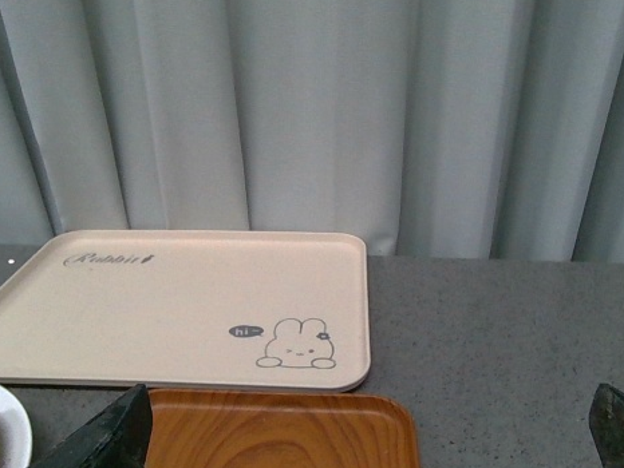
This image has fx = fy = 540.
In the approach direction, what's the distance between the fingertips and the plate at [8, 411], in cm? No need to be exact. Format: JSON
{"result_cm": 20}
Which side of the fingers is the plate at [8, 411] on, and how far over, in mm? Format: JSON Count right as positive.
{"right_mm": -228}
